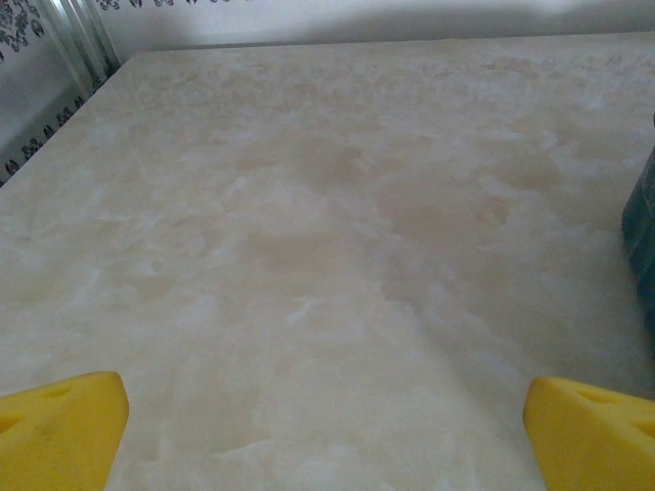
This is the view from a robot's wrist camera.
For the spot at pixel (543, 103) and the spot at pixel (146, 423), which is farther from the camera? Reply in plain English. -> When the spot at pixel (543, 103) and the spot at pixel (146, 423) are compared by camera distance, the farther is the spot at pixel (543, 103).
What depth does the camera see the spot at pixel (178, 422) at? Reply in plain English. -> The distance from the camera to the spot at pixel (178, 422) is 15.8 cm.
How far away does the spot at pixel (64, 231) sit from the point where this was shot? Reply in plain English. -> The camera sees the spot at pixel (64, 231) at a depth of 24.1 cm.
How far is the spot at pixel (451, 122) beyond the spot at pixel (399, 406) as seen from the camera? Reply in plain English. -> From the viewpoint, the spot at pixel (451, 122) is farther than the spot at pixel (399, 406) by approximately 12.7 cm.
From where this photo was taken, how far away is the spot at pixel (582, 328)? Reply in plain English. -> Seen from the camera, the spot at pixel (582, 328) lies at a depth of 16.9 cm.
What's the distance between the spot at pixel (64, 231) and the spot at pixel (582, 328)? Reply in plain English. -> Straight-line distance, the spot at pixel (64, 231) to the spot at pixel (582, 328): 27.9 cm.
